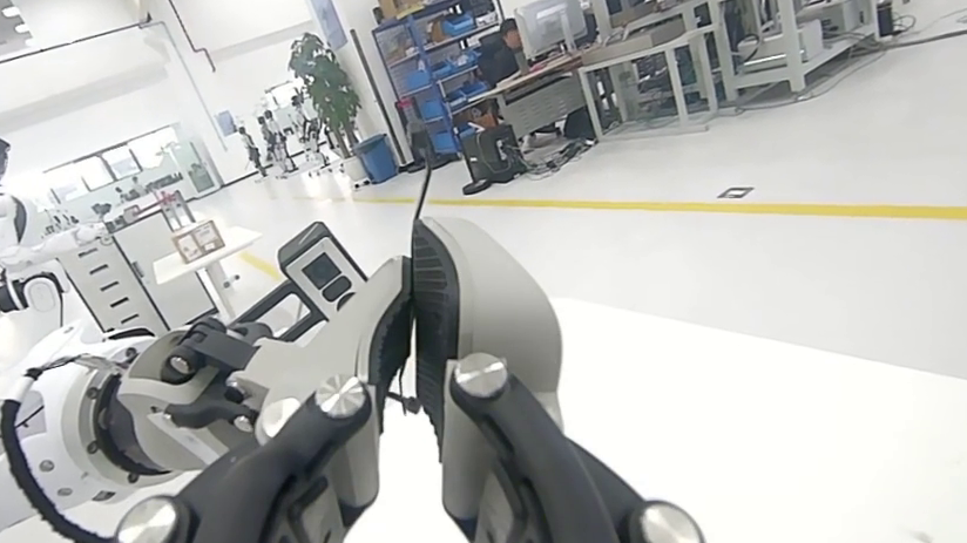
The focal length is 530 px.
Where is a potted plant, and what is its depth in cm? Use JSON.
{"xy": [312, 62], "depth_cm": 509.0}
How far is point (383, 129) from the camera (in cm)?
485.8
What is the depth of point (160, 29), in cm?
654.3
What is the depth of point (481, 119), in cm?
432.2
